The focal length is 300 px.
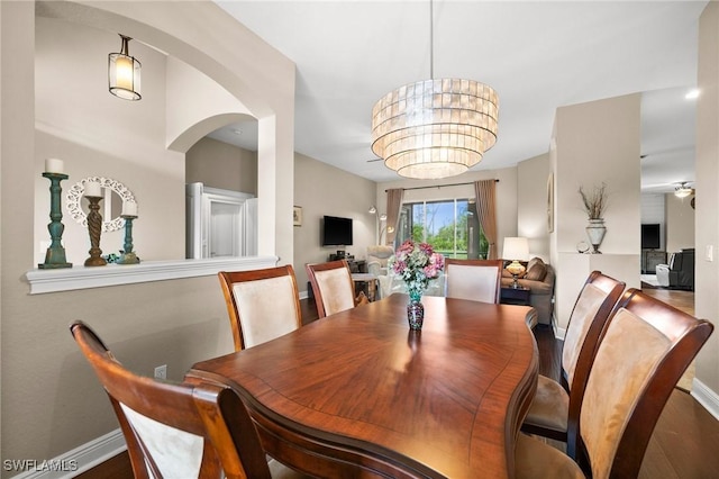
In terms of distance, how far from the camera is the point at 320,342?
1.34 meters

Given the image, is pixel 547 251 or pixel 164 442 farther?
pixel 547 251

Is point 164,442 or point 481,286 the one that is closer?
point 164,442

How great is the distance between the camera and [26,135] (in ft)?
4.47

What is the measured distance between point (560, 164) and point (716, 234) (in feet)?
6.58

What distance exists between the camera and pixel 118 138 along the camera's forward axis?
3.17 metres

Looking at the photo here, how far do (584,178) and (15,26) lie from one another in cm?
498

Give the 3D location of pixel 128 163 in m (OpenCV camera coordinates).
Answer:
(-2.51, -0.82, 3.24)

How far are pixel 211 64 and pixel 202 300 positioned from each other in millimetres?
1756

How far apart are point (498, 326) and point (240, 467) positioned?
1.47 metres

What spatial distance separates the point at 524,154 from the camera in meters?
5.93

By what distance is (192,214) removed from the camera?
13.9 feet

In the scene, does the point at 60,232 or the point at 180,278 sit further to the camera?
the point at 180,278

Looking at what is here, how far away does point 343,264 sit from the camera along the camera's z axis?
235 cm

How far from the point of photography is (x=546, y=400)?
1.40 meters

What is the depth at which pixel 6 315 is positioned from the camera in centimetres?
130

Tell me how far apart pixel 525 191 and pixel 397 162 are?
5.32 meters

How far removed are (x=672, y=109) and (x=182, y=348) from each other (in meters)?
6.14

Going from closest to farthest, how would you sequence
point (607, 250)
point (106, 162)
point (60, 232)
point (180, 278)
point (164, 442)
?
point (164, 442) → point (60, 232) → point (180, 278) → point (106, 162) → point (607, 250)

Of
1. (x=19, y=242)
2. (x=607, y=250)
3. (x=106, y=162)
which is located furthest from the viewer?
(x=607, y=250)

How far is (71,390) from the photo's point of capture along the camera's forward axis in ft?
5.00

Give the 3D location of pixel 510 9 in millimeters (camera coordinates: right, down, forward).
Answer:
(1113, -1692, 2193)

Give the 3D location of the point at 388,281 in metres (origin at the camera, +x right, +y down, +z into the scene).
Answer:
(0.41, 0.60, 4.25)
